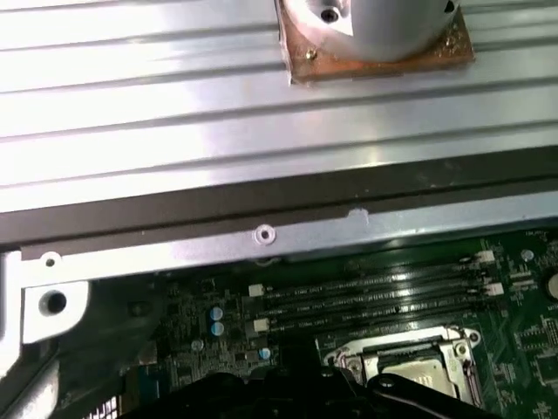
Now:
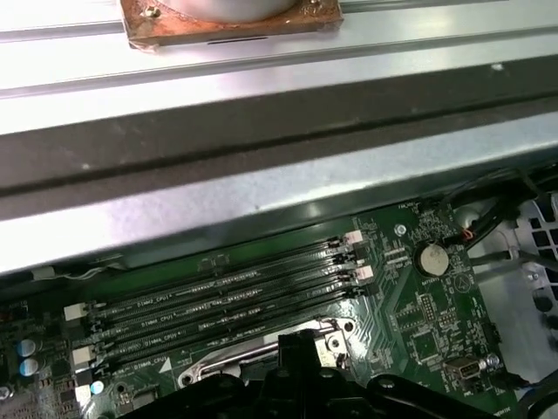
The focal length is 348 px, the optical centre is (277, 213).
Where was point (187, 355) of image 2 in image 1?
[332, 340]
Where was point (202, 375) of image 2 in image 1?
[345, 359]
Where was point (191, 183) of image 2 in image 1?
[484, 197]
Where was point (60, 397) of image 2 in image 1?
[234, 357]
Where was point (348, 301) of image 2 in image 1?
[474, 314]
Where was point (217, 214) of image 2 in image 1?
[499, 216]
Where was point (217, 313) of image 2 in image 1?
[359, 308]
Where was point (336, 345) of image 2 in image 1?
[463, 352]
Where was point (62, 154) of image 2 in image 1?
[419, 176]
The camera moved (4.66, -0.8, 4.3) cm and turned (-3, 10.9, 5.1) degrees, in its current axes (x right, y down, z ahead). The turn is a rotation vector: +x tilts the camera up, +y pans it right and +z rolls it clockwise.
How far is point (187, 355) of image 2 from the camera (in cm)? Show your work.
In image 1: (332, 340)
Lens distortion: small
Corrected for the turn = (332, 340) rotated by (3, -10.9, -5.1) degrees = (275, 316)
Disparity in x = 275 - 187 = 88 px
Pixels from centre = 275 - 277 = -2 px
Depth = (focal length * move right - pixels from centre * move ahead) / disparity = (348 * 4.66 - (-2) * 4.3) / 88 = (1621.68 - (-8.6)) / 88 = 1630.28 / 88 = 18.5 cm
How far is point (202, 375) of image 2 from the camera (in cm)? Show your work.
In image 1: (345, 359)
Lens distortion: small
Corrected for the turn = (345, 359) rotated by (3, -10.9, -5.1) degrees = (289, 332)
Disparity in x = 289 - 202 = 87 px
Pixels from centre = 289 - 277 = 12 px
Depth = (focal length * move right - pixels from centre * move ahead) / disparity = (348 * 4.66 - 12 * 4.3) / 87 = (1621.68 - 51.6) / 87 = 1570.08 / 87 = 18.0 cm
